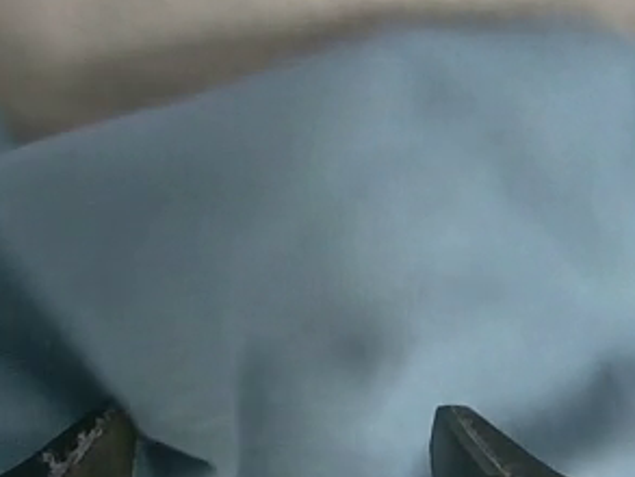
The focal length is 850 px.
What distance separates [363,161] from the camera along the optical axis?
0.496ft

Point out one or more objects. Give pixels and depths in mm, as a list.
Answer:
- cloth [326, 265]: 157 mm

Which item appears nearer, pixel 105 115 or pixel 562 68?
pixel 105 115

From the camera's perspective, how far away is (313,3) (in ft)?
0.446

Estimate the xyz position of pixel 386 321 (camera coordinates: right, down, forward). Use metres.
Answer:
(0.014, 0.016, 0.166)

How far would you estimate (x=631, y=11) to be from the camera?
0.533 feet

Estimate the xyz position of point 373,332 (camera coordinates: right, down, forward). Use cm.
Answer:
(1.1, 1.9, 16.6)

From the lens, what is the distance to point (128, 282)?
0.464 ft

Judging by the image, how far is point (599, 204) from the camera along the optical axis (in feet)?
0.584

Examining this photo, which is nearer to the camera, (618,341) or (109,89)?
(109,89)

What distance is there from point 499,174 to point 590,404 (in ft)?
0.229

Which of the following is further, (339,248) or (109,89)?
(339,248)

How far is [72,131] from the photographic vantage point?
0.127 metres

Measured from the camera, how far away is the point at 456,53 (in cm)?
15.0

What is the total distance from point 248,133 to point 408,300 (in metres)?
0.049

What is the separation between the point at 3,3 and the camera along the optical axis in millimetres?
117

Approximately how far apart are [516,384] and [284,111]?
88 millimetres

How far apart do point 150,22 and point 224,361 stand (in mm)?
61
